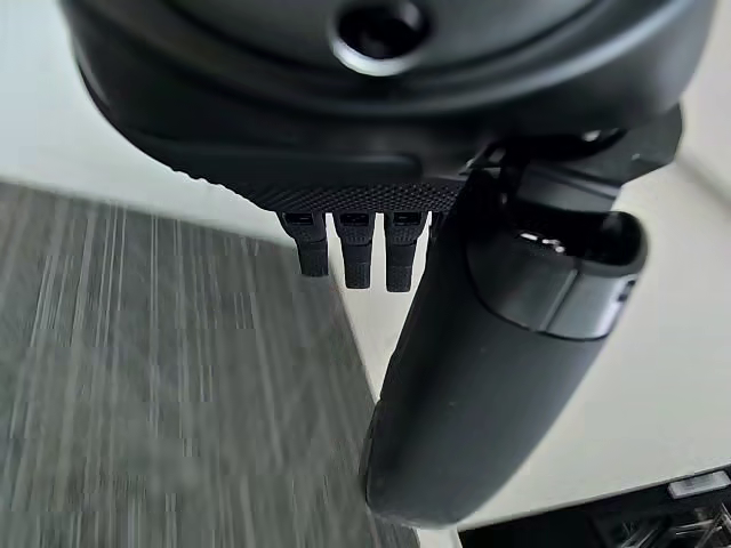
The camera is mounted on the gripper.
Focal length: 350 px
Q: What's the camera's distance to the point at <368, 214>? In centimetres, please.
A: 10.4 centimetres
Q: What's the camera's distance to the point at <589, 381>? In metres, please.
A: 0.465 metres
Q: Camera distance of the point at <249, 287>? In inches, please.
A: 30.3 inches
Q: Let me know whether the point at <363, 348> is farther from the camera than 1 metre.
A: No
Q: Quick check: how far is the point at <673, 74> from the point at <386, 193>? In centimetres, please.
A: 5.1 centimetres
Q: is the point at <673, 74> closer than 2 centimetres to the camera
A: No
